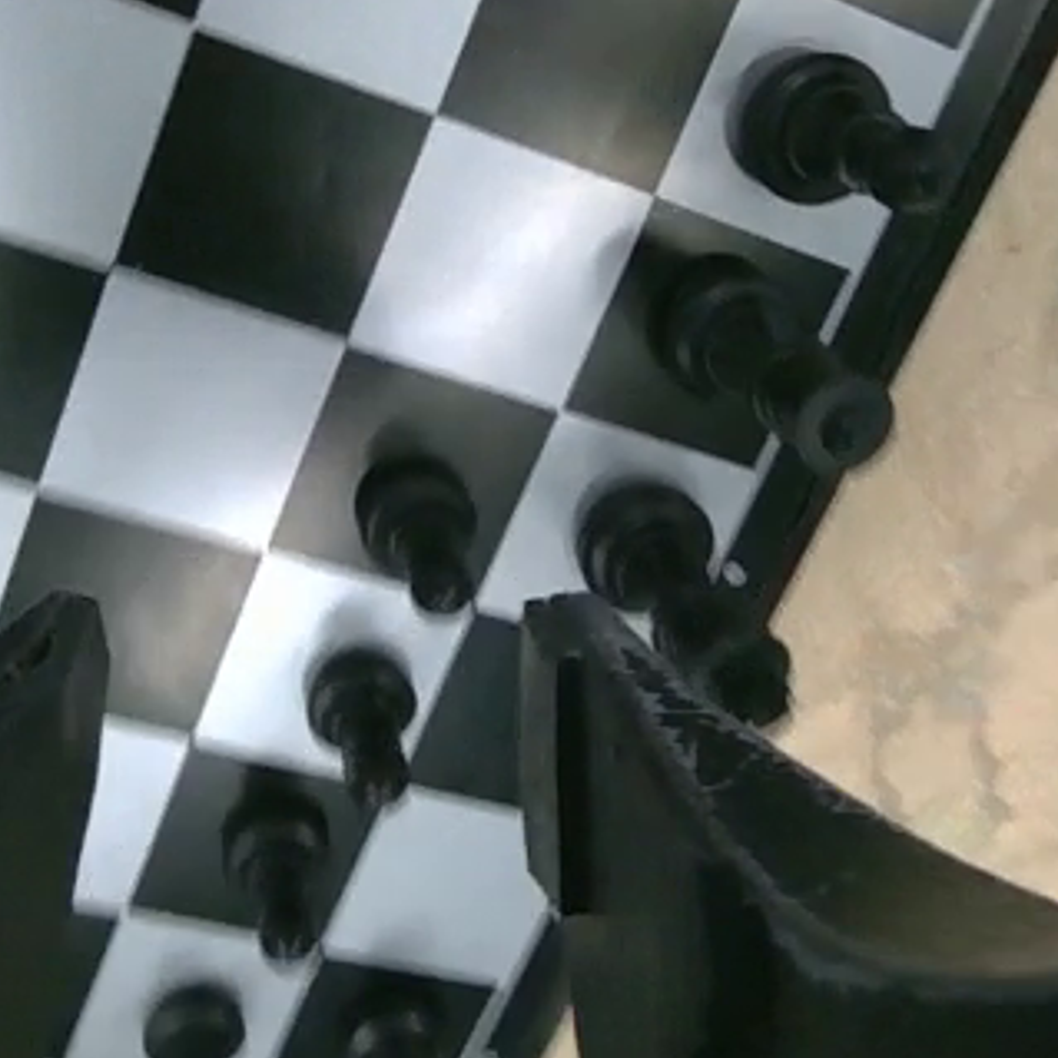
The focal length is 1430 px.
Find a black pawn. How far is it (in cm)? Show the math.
Location: (363, 718)
Opposite edges: (328, 653), (407, 776)
Apparent size = sqrt((407 - 328)**2 + (776 - 653)**2) = 146 px
Physical size ~ 2.0 cm
Depth = focal length * physical size / apparent size = 1430 * 2.0 / 146 = 19.6 cm
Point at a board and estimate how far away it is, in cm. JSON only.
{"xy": [8, 104], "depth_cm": 16.8}
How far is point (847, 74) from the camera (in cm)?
17.9
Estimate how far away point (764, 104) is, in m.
0.182
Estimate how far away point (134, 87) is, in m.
0.170
